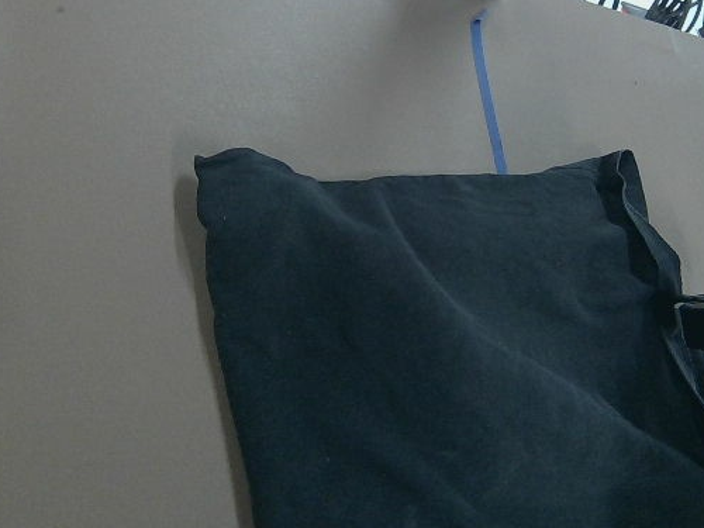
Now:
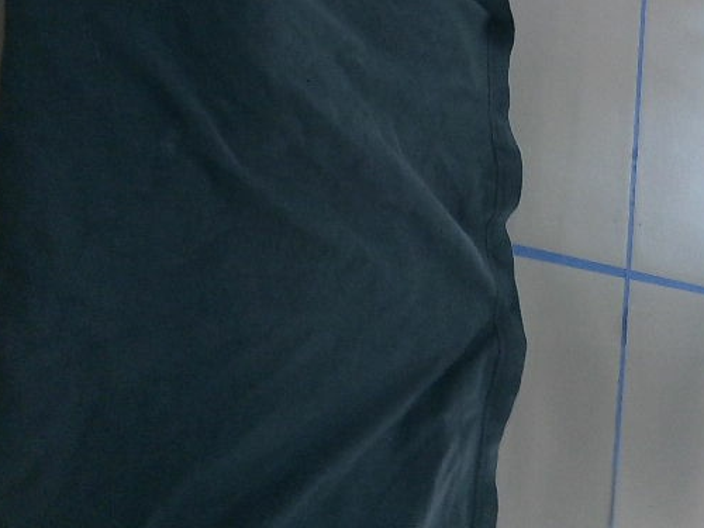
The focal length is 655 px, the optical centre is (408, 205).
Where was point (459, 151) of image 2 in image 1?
[664, 379]
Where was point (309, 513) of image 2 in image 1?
out of view
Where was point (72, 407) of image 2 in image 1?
out of view
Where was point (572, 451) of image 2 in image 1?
out of view
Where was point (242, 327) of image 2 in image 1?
out of view
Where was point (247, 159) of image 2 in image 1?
[481, 500]
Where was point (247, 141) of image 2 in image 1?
[476, 481]
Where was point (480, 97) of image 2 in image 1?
[662, 311]
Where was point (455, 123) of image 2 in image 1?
[649, 351]
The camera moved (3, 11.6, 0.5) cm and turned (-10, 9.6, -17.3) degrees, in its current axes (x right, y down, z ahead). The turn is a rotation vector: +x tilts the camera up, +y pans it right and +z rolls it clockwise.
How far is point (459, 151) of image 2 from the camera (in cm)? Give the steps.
Same point in image 1: (664, 379)
Lens distortion: small
With the camera's turn undone = (664, 379) rotated by (10, -9.6, 17.3) degrees = (498, 304)
Parallax in y = 304 − 151 = 153 px
Pixels from centre = 304 − 205 = 99 px
Depth = (focal length × move down − pixels from centre × move ahead) / parallax = (655 × 11.6 − 99 × 0.5) / 153 = (7598 − 49.5) / 153 = 7548.5 / 153 = 49.3 cm
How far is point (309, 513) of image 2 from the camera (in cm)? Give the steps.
Same point in image 1: out of view, so can't triangulate
Depth ≈ 39.1 cm
